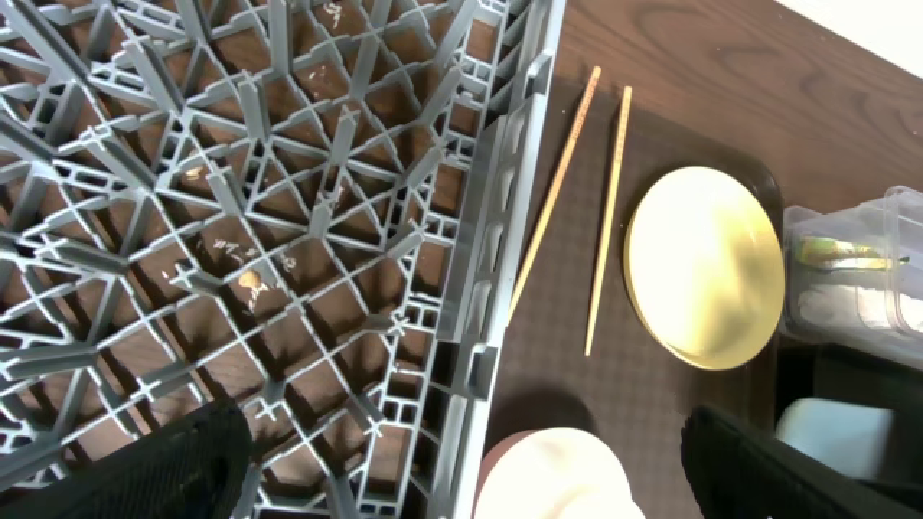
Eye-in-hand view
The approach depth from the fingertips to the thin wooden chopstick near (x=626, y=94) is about 373 mm.
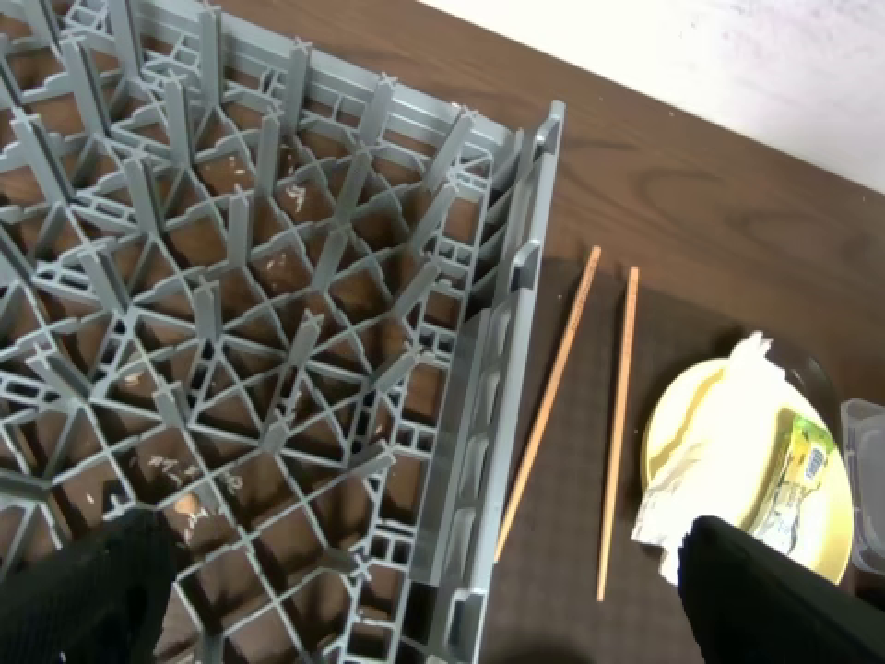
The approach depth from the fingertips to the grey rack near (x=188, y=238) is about 293 mm.
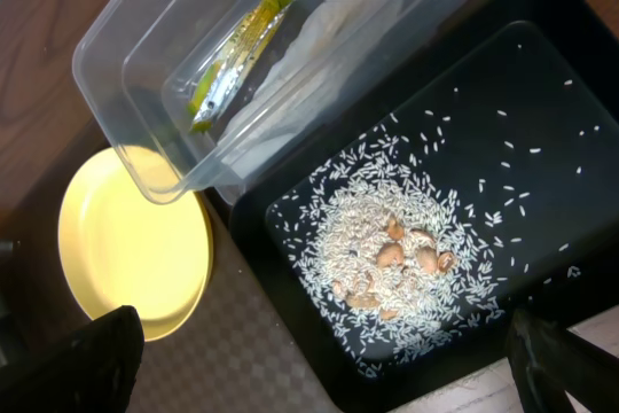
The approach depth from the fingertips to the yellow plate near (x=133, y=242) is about 247 mm.
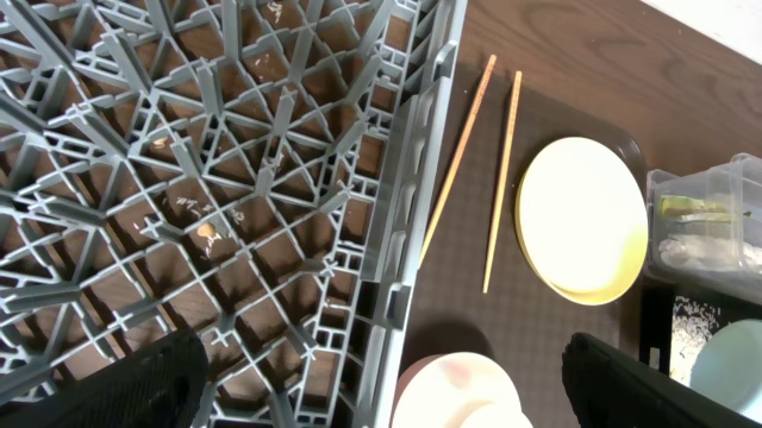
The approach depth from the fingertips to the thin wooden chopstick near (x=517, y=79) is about 369 mm.
